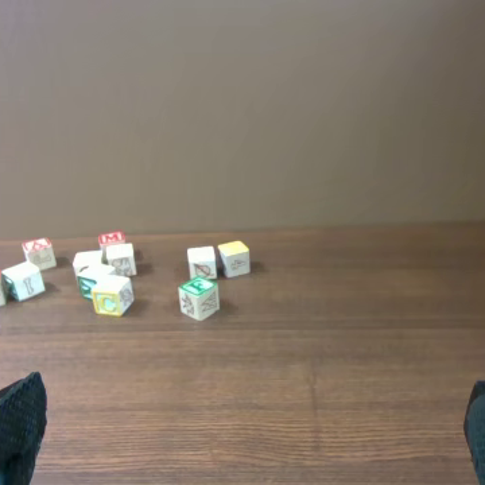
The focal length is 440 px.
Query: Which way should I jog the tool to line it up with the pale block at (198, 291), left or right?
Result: left
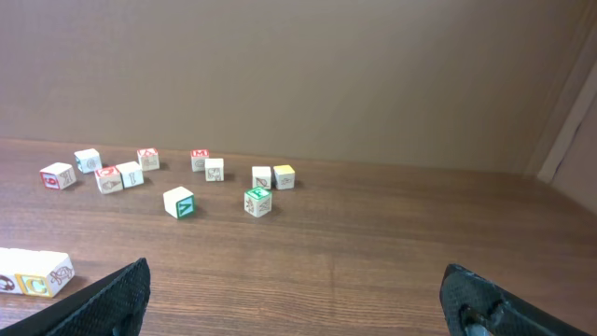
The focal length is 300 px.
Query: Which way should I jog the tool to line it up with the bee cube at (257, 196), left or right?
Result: left
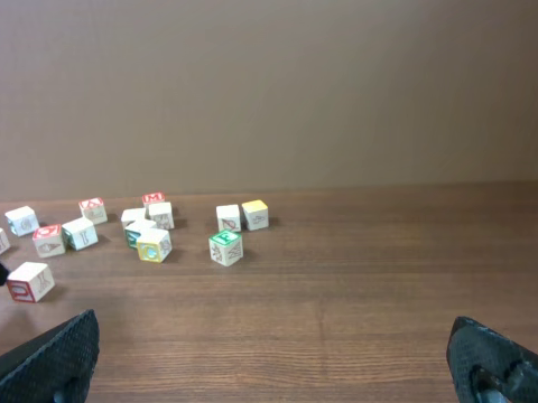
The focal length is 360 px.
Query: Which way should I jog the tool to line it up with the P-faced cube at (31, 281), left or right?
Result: left
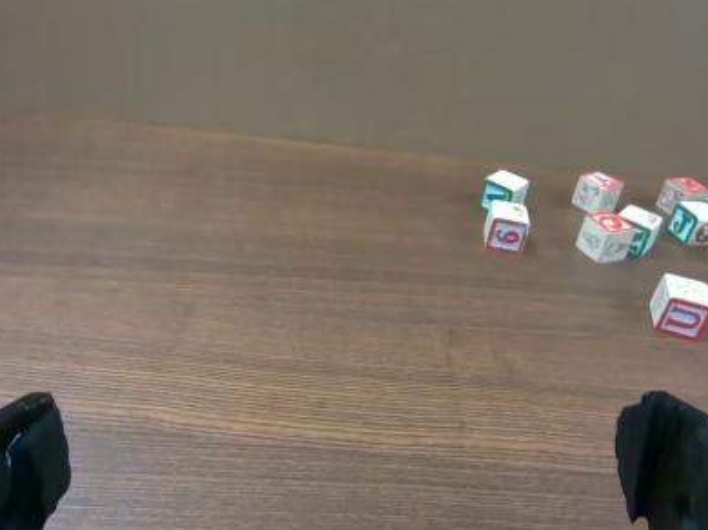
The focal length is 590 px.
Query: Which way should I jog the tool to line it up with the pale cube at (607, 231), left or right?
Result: right
